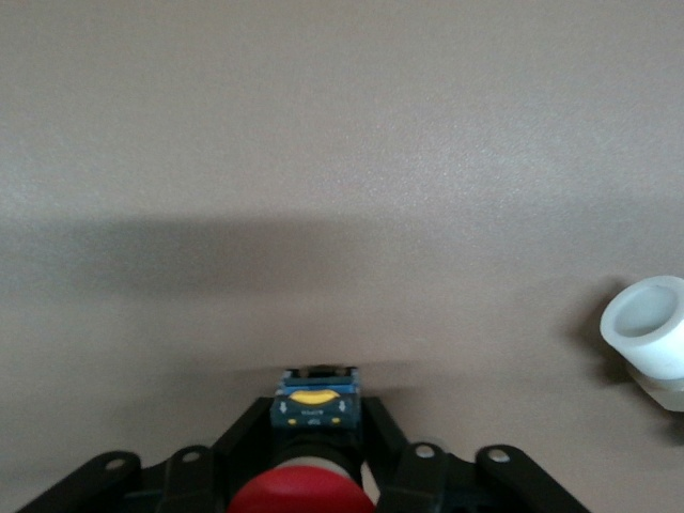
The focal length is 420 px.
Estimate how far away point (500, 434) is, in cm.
17.8
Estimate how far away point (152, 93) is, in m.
0.155
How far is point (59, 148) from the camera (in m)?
0.156
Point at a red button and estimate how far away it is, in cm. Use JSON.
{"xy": [300, 498], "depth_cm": 9.8}
